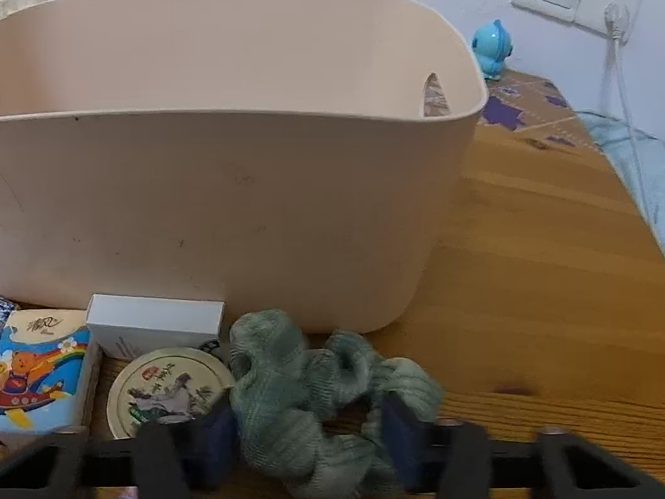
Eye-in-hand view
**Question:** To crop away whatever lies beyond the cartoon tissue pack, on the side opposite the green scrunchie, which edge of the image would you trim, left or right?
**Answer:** left

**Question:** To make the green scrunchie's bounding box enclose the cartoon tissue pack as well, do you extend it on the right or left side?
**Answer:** left

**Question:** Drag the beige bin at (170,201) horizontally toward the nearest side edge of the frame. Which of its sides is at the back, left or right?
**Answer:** right

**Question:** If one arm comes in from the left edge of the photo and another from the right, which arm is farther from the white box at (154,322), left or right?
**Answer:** right

